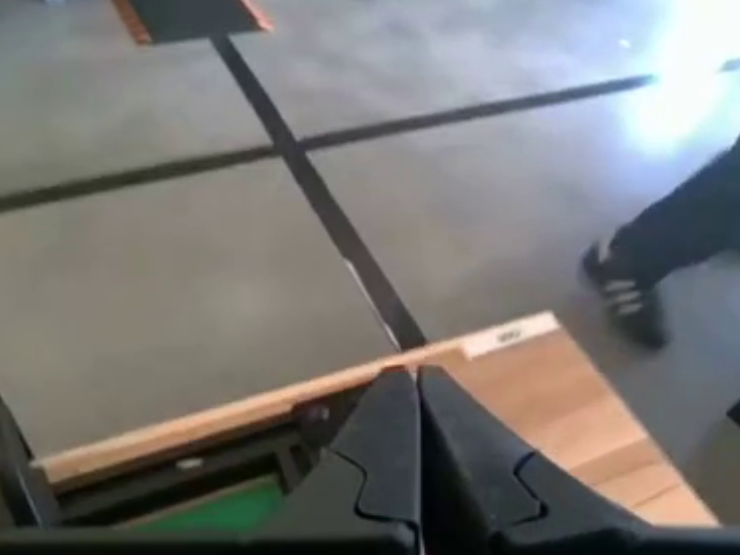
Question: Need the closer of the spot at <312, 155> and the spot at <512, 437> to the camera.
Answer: The spot at <512, 437> is closer.

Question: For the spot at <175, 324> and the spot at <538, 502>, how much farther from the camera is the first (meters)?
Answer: The spot at <175, 324> is farther by 1.35 meters.

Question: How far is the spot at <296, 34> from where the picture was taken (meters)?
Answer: The camera is 2.45 meters from the spot at <296, 34>.

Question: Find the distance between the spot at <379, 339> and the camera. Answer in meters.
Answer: I'd say 1.45 meters.

